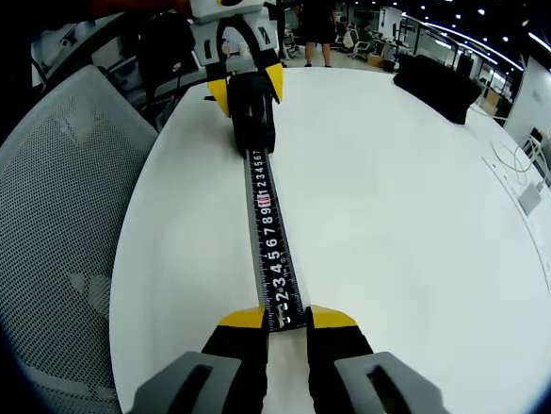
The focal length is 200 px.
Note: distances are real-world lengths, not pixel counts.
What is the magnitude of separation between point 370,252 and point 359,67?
14.196ft

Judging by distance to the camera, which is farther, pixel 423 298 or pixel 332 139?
pixel 332 139

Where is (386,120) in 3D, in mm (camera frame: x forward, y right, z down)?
(268, 180, -144)

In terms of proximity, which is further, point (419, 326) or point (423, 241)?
point (423, 241)

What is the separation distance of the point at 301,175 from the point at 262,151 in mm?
51

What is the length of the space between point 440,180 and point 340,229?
16.2 cm

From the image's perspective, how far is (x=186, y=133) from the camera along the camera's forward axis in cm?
27.6

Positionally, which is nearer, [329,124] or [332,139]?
[332,139]

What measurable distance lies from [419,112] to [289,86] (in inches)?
11.06

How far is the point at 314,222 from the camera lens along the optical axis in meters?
0.16

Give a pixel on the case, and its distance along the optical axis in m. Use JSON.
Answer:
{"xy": [251, 115], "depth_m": 0.184}

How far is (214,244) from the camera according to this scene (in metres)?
0.16

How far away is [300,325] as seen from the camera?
0.354ft

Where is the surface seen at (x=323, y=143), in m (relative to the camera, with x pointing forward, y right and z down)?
(0.229, 0.058, -0.077)

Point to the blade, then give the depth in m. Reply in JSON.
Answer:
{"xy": [267, 228], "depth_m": 0.153}

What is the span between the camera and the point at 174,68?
0.78m

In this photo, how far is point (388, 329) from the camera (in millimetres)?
104

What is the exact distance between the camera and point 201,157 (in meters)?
0.23

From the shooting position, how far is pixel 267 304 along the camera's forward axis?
118 millimetres
